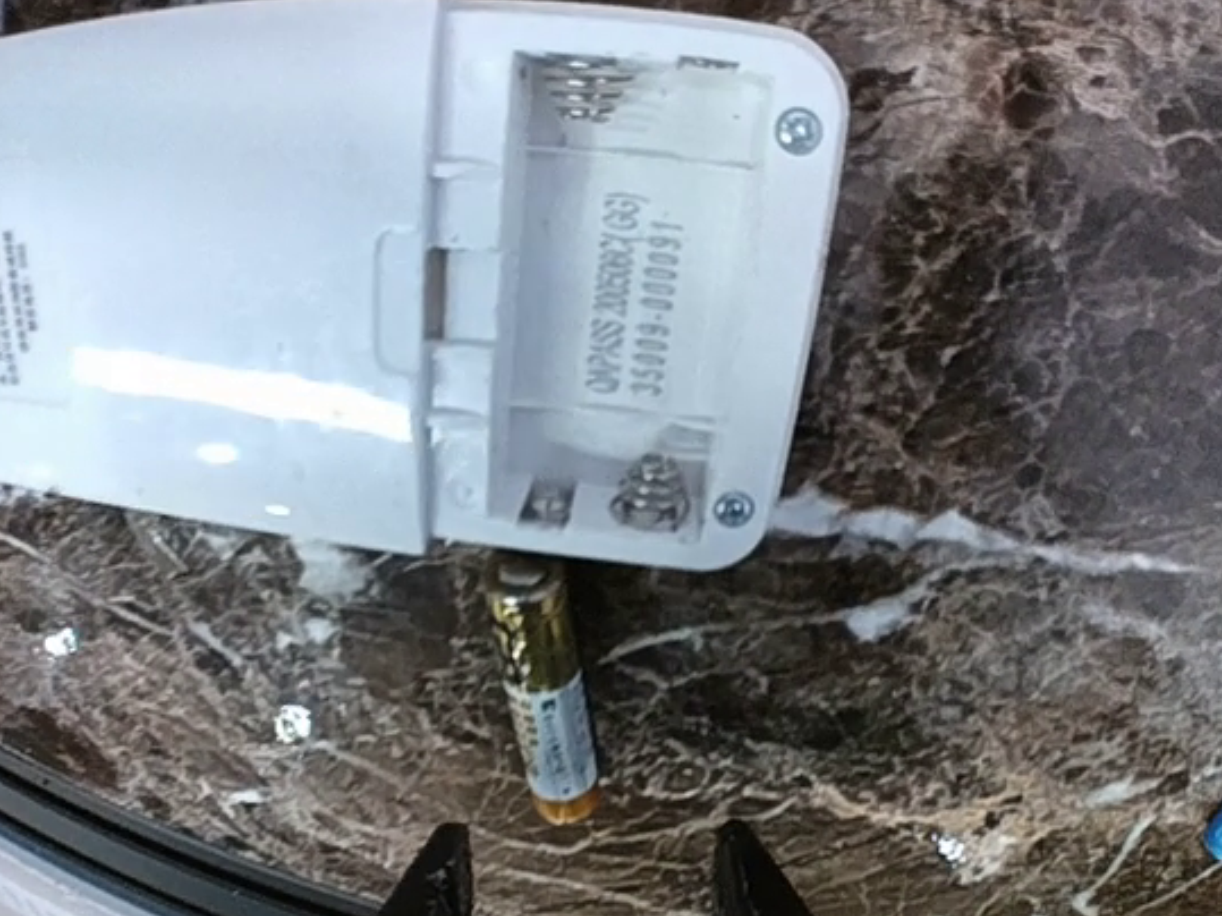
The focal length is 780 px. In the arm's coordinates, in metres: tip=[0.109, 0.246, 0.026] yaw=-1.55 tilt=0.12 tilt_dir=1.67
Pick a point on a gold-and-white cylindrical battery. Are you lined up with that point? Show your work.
Gold-and-white cylindrical battery: pixel (542, 688)
Going straight down, the gripper lands at: (602, 782)
Offset right in the picture ~ -0.008 m
Offset up in the picture ~ 0.020 m
Picture right, in the arm's axes = (cos(yaw), sin(yaw)) = (cos(-1.55), sin(-1.55)) = (0.021, -1.000)
Picture up, in the arm's axes = (-sin(yaw), cos(yaw)) = (1.000, 0.021)
Move = offset right * picture right + offset up * picture up = -0.008 * (0.021, -1.000) + 0.020 * (1.000, 0.021) = (0.020, 0.008) m
Target = tip + move = (0.109, 0.246) + (0.020, 0.008) = (0.129, 0.254) m
Distance to move = sqrt(0.020**2 + 0.008**2) = 0.022 m
Lined up (within 0.02 m)? 0.022 >= 0.02, so no
